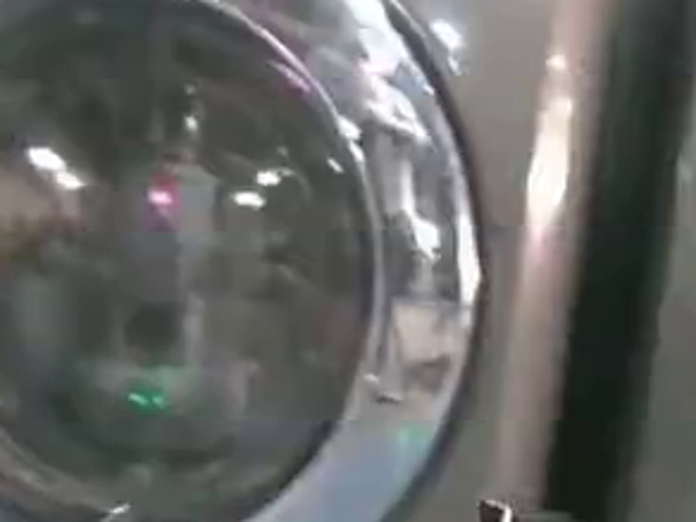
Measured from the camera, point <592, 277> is 568 millimetres away.
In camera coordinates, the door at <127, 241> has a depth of 597 millimetres.
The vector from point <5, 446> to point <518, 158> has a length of 454 millimetres.
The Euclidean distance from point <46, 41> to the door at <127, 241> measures 163 millimetres.
